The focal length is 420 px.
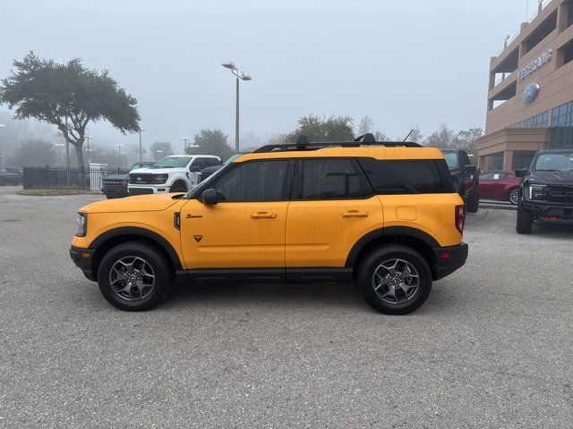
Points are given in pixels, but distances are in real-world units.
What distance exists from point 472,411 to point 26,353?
3557 millimetres

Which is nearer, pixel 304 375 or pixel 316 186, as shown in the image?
pixel 304 375

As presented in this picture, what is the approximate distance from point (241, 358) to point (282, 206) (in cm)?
167

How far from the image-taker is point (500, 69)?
183 ft

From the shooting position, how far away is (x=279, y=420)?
2.68 meters

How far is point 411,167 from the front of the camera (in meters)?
4.54

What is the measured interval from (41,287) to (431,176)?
16.7 feet

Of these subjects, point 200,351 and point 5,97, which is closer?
point 200,351

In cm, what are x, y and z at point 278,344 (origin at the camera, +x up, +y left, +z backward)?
(-118, 7, -378)

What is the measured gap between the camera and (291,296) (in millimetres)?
5172

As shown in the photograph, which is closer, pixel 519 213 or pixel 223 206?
pixel 223 206

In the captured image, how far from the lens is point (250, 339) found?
153 inches

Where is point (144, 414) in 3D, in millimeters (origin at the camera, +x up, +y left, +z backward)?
(-1320, 936, -2748)

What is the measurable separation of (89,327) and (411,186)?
364 centimetres

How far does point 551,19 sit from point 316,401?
164 feet

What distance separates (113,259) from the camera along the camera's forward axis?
177 inches

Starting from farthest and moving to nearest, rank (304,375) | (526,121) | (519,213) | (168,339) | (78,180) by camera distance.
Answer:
(526,121) > (78,180) > (519,213) > (168,339) > (304,375)

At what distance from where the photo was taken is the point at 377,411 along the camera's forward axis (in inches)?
109

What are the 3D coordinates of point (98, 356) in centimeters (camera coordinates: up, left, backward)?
(-120, 159, -354)

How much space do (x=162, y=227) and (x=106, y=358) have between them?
1.47 meters

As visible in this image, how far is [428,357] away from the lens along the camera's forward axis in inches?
139

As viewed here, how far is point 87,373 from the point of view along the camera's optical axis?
325 cm

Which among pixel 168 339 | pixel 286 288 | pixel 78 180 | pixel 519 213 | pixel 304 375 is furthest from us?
pixel 78 180
